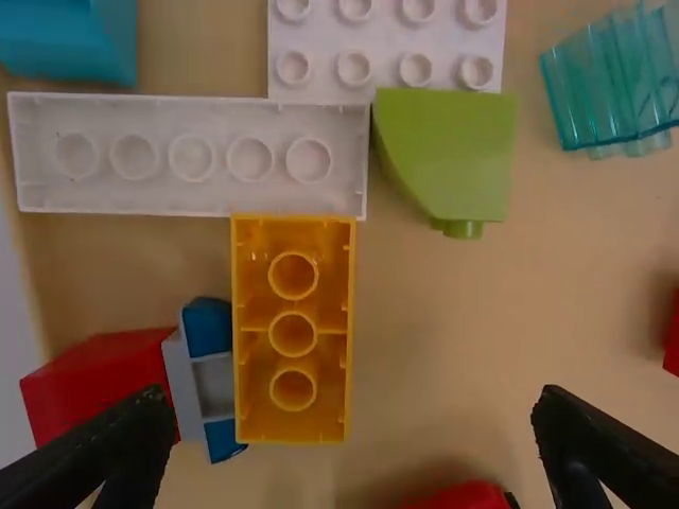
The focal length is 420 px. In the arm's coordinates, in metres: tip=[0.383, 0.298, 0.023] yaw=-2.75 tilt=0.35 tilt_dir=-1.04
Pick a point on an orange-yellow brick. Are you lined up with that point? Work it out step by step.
Orange-yellow brick: pixel (294, 332)
Where the gripper would land: (354, 374)
Offset right in the picture ≈ -0.017 m
Offset up in the picture ≈ 0.011 m
Picture right, in the arm's axes = (cos(yaw), sin(yaw)) = (cos(-2.75), sin(-2.75)) = (-0.924, -0.382)
Picture up, in the arm's axes = (-sin(yaw), cos(yaw)) = (0.382, -0.924)
Move = offset right × picture right + offset up × picture up = -0.017 × (-0.924, -0.382) + 0.011 × (0.382, -0.924) = (0.020, -0.004) m
Goal = tip + move = (0.383, 0.298) + (0.020, -0.004) = (0.403, 0.294) m
Length of the move = √(0.020² + (-0.004)²) = 0.02040 m
Lined up (within 0.02 m)? 0.02040 ≥ 0.02, so no
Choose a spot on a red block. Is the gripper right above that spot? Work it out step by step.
Red block: pixel (101, 385)
Where the gripper would land: (354, 374)
Offset right in the picture ≈ -0.069 m
Offset up in the picture ≈ -0.002 m
Picture right, in the arm's axes = (cos(yaw), sin(yaw)) = (cos(-2.75), sin(-2.75)) = (-0.924, -0.382)
Picture up, in the arm's axes = (-sin(yaw), cos(yaw)) = (0.382, -0.924)
Move = offset right × picture right + offset up × picture up = -0.069 × (-0.924, -0.382) + (-0.002) × (0.382, -0.924) = (0.063, 0.028) m
Goal = tip + move = (0.383, 0.298) + (0.063, 0.028) = (0.446, 0.326) m
Length of the move = √(0.063² + 0.028²) = 0.069 m
Lined up (within 0.02 m)? 0.069 ≥ 0.02, so no
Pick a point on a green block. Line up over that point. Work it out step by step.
Green block: pixel (455, 154)
Where the gripper would land: (354, 374)
Offset right in the picture ≈ 0.025 m
Offset up in the picture ≈ 0.058 m
Picture right, in the arm's axes = (cos(yaw), sin(yaw)) = (cos(-2.75), sin(-2.75)) = (-0.924, -0.382)
Picture up, in the arm's axes = (-sin(yaw), cos(yaw)) = (0.382, -0.924)
Move = offset right × picture right + offset up × picture up = 0.025 × (-0.924, -0.382) + 0.058 × (0.382, -0.924) = (-0.001, -0.063) m
Goal = tip + move = (0.383, 0.298) + (-0.001, -0.063) = (0.382, 0.235) m
Length of the move = √((-0.001)² + (-0.063)²) = 0.063 m
Already lined up (within 0.02 m)? 0.063 ≥ 0.02, so no
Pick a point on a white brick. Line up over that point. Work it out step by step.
White brick: pixel (192, 156)
Where the gripper would land: (354, 374)
Offset right in the picture ≈ -0.045 m
Offset up in the picture ≈ 0.061 m
Picture right, in the arm's axes = (cos(yaw), sin(yaw)) = (cos(-2.75), sin(-2.75)) = (-0.924, -0.382)
Picture up, in the arm's axes = (-sin(yaw), cos(yaw)) = (0.382, -0.924)
Move = offset right × picture right + offset up × picture up = -0.045 × (-0.924, -0.382) + 0.061 × (0.382, -0.924) = (0.065, -0.039) m
Goal = tip + move = (0.383, 0.298) + (0.065, -0.039) = (0.448, 0.259) m
Length of the move = √(0.065² + (-0.039)²) = 0.076 m
Already lined up (within 0.02 m)? 0.076 ≥ 0.02, so no
